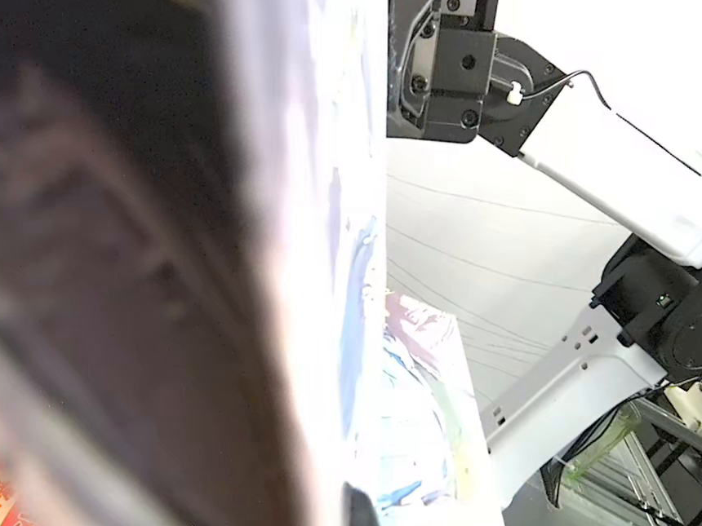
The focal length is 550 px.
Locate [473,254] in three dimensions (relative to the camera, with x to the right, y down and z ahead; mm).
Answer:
(169, -16, 778)

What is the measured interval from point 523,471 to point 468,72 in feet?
1.201

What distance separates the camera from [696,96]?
682 mm

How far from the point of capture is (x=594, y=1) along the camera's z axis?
64.8cm

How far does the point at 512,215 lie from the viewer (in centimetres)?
75.1

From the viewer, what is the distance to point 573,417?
1.555 feet

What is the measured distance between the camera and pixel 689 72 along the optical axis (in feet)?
2.201

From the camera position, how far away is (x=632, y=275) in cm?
45.2

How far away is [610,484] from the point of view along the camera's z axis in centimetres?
96.1

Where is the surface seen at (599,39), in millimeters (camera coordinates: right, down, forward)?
(304, -260, 665)

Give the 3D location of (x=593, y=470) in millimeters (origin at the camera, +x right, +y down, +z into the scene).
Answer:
(403, 320, 970)

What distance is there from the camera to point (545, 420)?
477mm

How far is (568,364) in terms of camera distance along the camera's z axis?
0.466 metres
